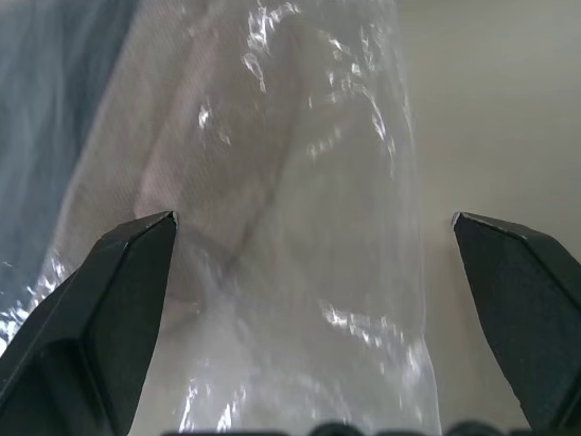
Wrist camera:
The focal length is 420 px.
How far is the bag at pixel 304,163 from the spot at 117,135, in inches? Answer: Around 2.0 in.
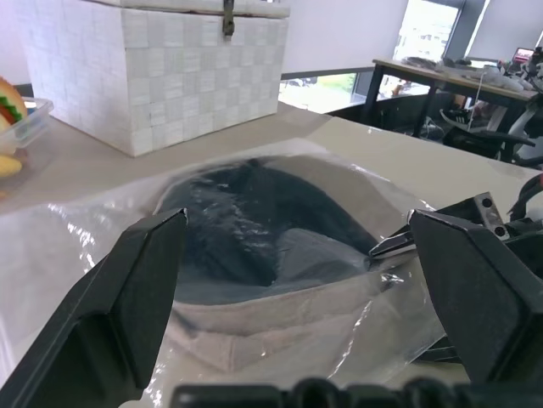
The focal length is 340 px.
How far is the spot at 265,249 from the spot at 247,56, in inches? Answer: Around 13.6 in.
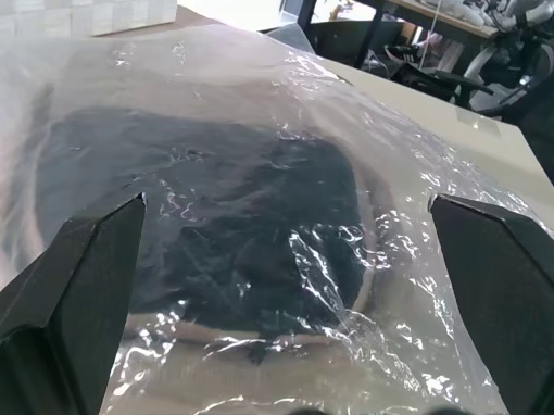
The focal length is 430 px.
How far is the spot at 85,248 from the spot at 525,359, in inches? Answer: Around 2.9 in.
